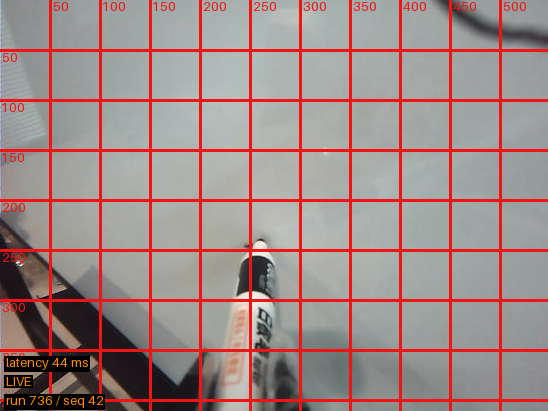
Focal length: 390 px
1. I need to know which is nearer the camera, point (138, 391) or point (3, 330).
point (138, 391)
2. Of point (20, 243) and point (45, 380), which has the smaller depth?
point (20, 243)
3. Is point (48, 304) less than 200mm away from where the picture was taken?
no
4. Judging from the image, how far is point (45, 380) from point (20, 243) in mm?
713
